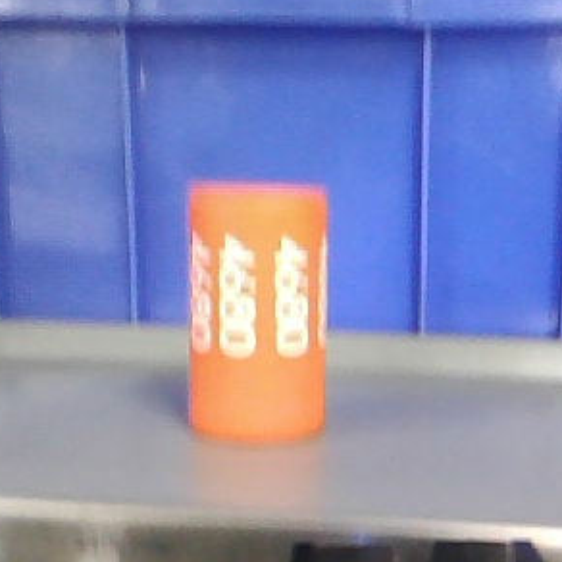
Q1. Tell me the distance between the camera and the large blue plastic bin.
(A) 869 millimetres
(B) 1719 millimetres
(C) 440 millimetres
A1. C

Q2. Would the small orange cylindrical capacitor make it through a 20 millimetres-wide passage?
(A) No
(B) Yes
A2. A

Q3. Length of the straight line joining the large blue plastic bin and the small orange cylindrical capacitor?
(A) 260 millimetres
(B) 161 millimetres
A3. B

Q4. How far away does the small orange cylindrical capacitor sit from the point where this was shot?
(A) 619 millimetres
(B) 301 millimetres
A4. B

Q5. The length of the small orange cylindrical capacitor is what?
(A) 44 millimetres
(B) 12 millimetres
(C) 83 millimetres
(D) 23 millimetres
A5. C

